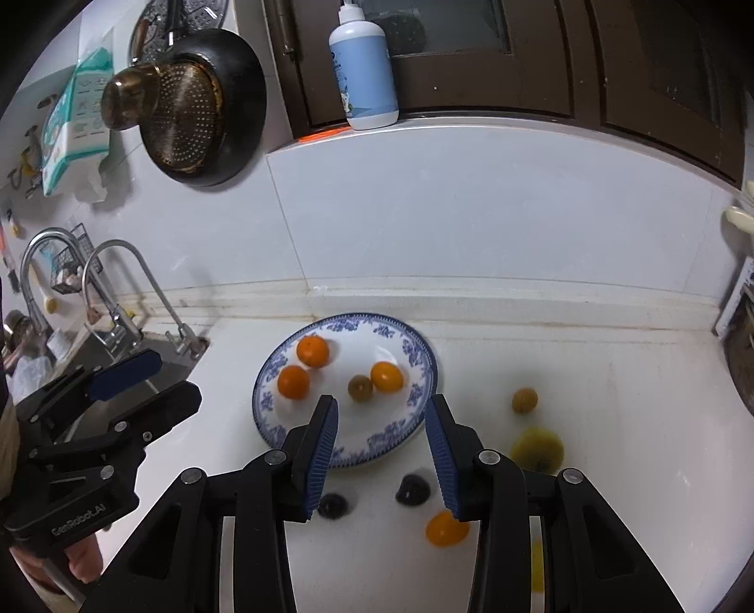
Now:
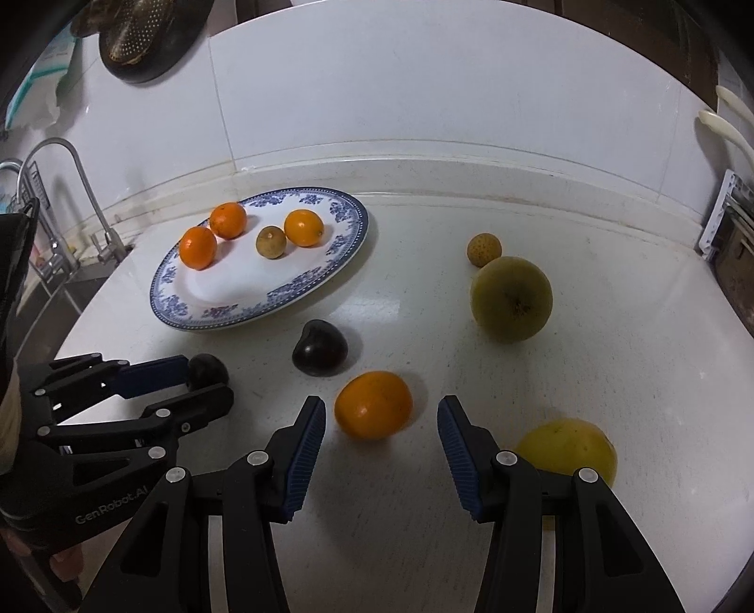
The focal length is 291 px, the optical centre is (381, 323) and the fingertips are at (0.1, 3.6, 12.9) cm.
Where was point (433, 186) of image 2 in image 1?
[486, 317]
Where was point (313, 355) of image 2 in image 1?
[410, 498]
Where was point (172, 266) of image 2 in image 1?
[267, 391]
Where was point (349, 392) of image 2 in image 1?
[434, 522]
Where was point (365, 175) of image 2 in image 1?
[428, 307]
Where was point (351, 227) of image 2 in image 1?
[424, 376]
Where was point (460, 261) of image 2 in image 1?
[506, 411]
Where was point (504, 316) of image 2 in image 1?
[529, 473]
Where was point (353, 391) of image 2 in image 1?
[436, 522]
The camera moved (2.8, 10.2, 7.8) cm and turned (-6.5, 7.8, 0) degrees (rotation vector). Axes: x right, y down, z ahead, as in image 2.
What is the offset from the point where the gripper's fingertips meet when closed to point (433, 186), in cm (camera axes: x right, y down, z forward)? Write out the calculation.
Match in image 1: (486, 317)
Lens distortion: too large to triangulate
Depth: about 29.1 cm
Right of the camera: about 5.7 cm
Down from the camera: about -15.1 cm
From the fingertips = (right, down, depth) - fingertips = (5.7, -15.1, 29.1) - (0.1, 3.6, 12.9) = (5.6, -18.7, 16.2) cm
If I closed now, would that point be between the fingertips? no
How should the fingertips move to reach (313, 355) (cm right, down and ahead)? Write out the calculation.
Match in image 1: (410, 498)
Lens distortion: too large to triangulate
Depth: about 14.1 cm
Right of the camera = (x - centre x) * depth / focal length = (313 - 381) * 14.1 / 291 = -3.3 cm
Down from the camera = (y - centre y) * depth / focal length = (355 - 323) * 14.1 / 291 = 1.6 cm
From the fingertips = (right, down, depth) - fingertips = (-3.3, 1.6, 14.1) - (0.1, 3.6, 12.9) = (-3.4, -2.0, 1.2) cm
If I closed now, would that point be between the fingertips? no
